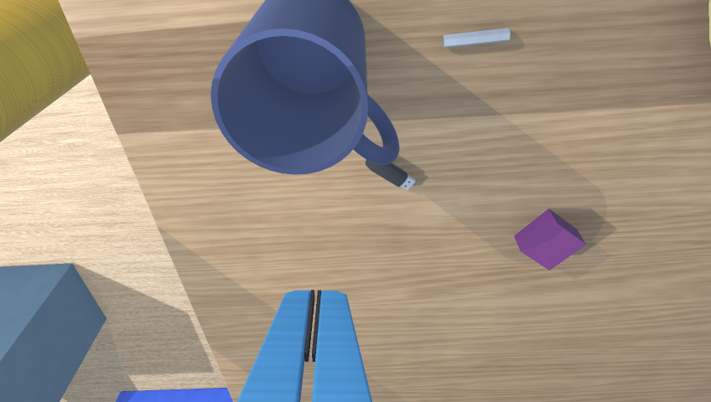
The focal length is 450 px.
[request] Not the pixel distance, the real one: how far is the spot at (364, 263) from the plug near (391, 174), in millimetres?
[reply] 106 mm
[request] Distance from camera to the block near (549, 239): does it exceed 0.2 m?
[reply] yes
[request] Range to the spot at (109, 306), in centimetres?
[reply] 151.6 cm
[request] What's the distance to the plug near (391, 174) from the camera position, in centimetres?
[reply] 33.8 cm
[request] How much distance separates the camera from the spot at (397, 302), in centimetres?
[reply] 44.0 cm
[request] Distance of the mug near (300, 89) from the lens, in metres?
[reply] 0.305 m
